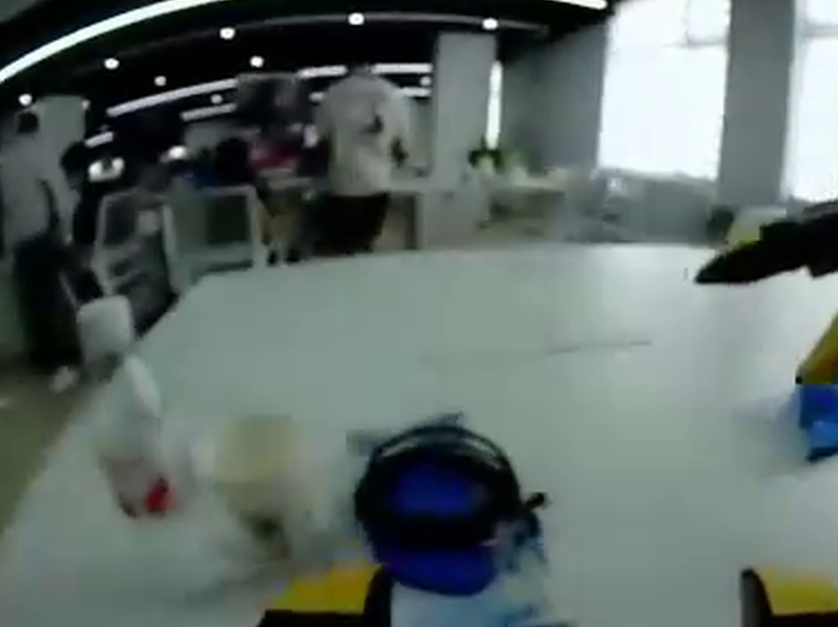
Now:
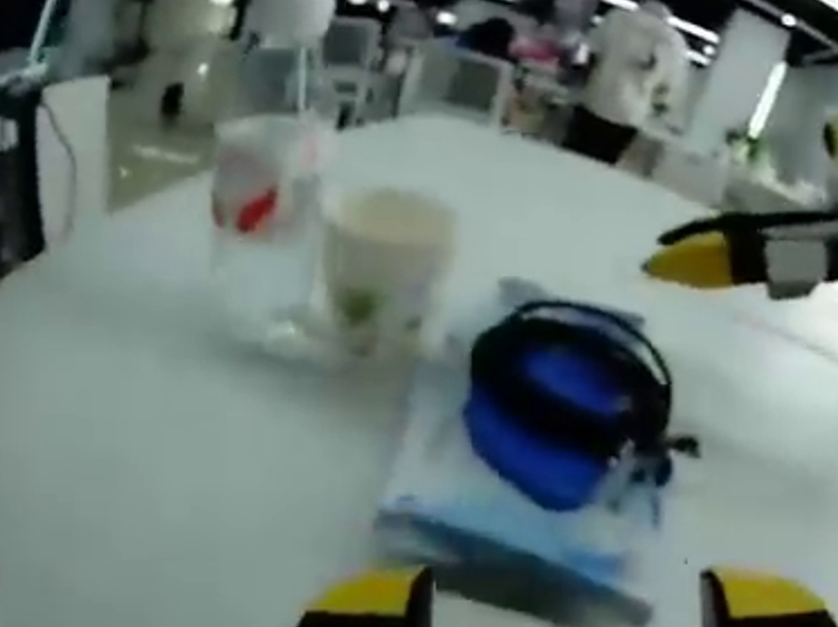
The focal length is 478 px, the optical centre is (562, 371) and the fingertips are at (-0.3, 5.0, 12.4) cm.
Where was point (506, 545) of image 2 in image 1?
out of view
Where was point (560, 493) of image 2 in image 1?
[470, 580]
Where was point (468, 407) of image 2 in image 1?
[376, 554]
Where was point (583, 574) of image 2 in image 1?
out of view
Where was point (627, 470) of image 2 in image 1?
[509, 537]
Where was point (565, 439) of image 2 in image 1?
[453, 543]
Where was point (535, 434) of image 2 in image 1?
[432, 549]
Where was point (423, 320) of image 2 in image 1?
[311, 503]
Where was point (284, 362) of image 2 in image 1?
[226, 588]
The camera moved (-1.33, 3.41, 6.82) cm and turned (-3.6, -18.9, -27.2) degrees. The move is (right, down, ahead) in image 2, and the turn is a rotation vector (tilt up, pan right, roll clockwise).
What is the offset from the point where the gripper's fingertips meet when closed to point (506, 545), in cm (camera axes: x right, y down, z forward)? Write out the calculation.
Match in image 1: out of view, so can't triangulate
Estimated depth ≈ 15.0 cm
Right of the camera ≈ -1.8 cm
Down from the camera ≈ 5.8 cm
From the fingertips = (right, down, depth) - fingertips = (-1.8, 5.8, 15.0) - (-0.3, 5.0, 12.4) = (-1.5, 0.8, 2.6) cm
If I closed now, would that point be between the fingertips? no
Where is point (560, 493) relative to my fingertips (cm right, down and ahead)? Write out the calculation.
Match in image 1: (470, 580)
Lens distortion: too large to triangulate
Estimated depth ≈ 19.5 cm
Right of the camera = (x - centre x) · depth / focal length = (560 - 562) · 19.5 / 478 = -0.1 cm
Down from the camera = (y - centre y) · depth / focal length = (493 - 371) · 19.5 / 478 = 5.0 cm
From the fingertips = (right, down, depth) - fingertips = (-0.1, 5.0, 19.5) - (-0.3, 5.0, 12.4) = (0.2, 0.0, 7.1) cm
If I closed now, would that point be between the fingertips? no
